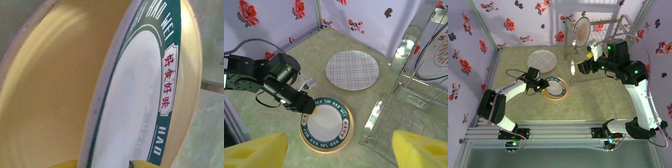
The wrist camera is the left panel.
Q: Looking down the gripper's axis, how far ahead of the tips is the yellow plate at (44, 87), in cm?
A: 4.9 cm
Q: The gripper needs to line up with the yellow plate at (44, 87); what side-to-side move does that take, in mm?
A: left by 42 mm
